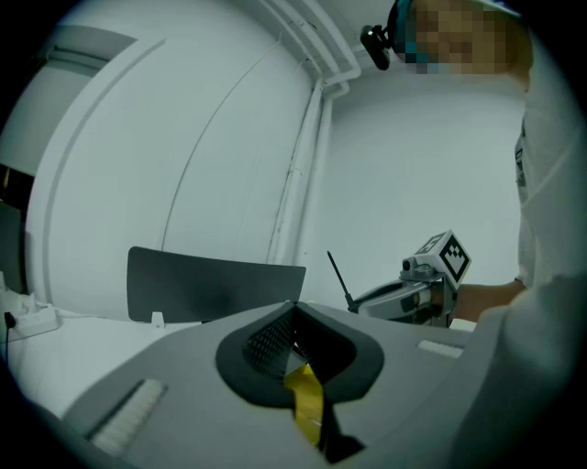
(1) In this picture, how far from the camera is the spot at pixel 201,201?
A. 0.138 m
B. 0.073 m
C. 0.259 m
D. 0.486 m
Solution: D.
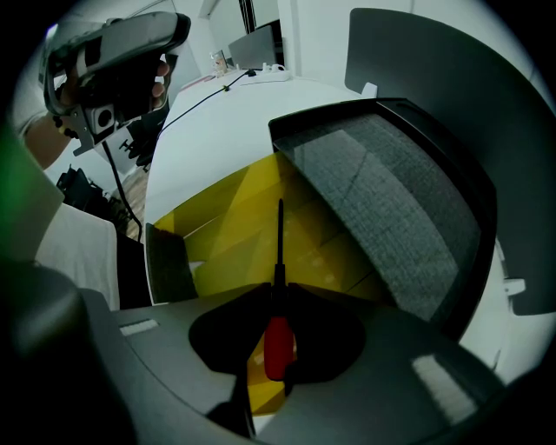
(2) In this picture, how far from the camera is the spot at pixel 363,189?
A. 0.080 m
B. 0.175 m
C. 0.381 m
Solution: A.
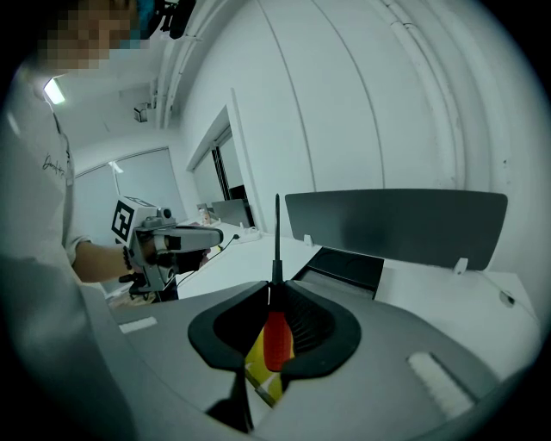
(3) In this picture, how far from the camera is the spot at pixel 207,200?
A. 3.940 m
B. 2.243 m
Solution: B.
